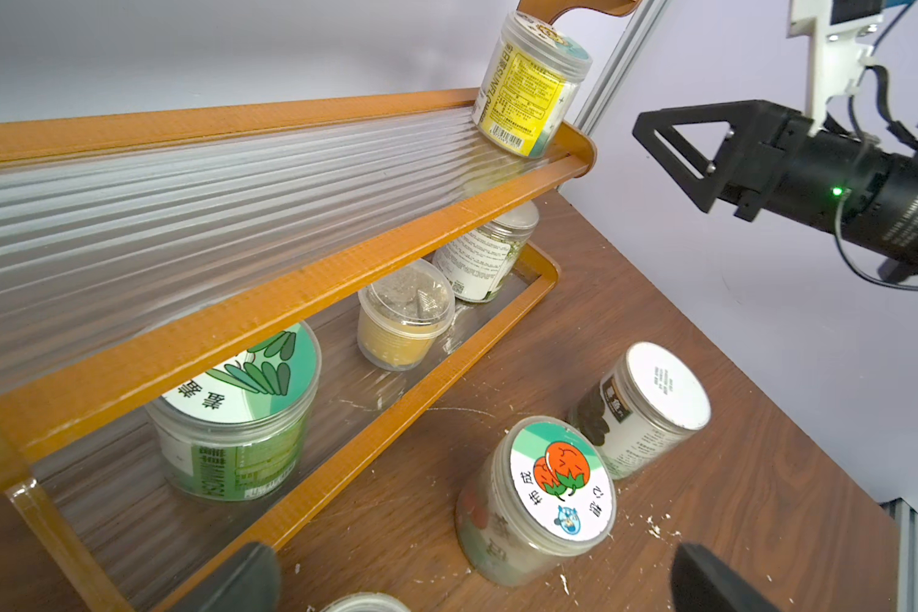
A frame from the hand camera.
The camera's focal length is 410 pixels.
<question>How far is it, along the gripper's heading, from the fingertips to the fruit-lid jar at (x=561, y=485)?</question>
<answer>About 12.4 cm</answer>
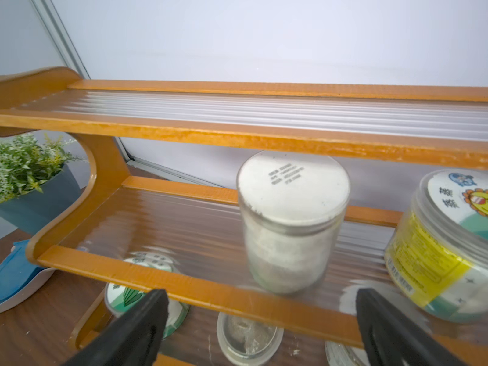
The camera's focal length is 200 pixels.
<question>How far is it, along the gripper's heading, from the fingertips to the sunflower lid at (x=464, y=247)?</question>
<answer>About 3.7 cm</answer>
